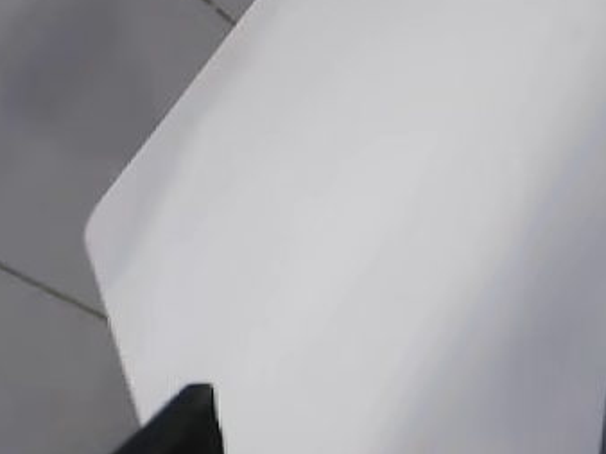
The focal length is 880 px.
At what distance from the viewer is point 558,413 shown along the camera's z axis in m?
0.306

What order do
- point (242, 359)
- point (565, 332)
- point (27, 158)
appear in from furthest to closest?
point (27, 158) → point (242, 359) → point (565, 332)

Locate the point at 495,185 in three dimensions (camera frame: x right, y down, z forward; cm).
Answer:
(8.8, -1.9, 39.5)

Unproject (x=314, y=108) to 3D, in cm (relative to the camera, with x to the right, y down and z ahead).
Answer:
(0.8, -7.5, 56.6)

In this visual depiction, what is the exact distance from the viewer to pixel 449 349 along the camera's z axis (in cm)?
36.8

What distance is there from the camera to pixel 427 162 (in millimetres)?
445

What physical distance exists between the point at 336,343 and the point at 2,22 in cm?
71.9

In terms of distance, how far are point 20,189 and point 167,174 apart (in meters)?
0.468

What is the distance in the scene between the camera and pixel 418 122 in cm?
46.8

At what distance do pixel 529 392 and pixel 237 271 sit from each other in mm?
249

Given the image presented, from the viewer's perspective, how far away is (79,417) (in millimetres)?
1272

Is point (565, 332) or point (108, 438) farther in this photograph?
point (108, 438)

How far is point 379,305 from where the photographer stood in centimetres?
41.9

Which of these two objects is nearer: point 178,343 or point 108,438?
point 178,343

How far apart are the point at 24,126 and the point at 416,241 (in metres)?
0.755

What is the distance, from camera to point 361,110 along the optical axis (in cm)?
52.2

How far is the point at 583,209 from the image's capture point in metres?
0.346

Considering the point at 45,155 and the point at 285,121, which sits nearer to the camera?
the point at 285,121

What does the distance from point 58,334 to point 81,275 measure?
95mm

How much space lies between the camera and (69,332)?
3.961ft

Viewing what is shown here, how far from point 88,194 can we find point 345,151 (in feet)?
2.214

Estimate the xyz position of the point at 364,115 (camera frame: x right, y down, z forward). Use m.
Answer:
(0.036, -0.065, 0.515)

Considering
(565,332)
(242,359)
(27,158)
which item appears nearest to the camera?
(565,332)
